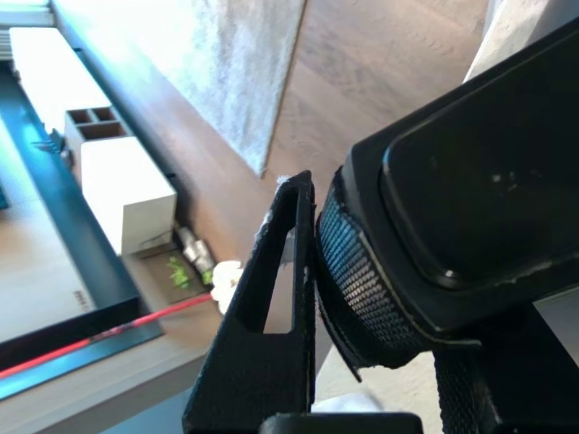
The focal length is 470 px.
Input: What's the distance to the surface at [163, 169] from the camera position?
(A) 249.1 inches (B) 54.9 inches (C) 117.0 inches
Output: C
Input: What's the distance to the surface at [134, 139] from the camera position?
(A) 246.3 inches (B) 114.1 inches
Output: B
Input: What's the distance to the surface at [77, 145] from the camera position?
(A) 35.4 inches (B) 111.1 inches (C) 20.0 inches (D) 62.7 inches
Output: B
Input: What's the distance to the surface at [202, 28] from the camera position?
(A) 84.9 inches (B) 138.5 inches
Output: A
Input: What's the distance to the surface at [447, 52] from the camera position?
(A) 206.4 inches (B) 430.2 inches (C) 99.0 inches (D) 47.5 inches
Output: D
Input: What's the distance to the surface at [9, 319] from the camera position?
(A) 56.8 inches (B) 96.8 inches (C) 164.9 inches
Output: B
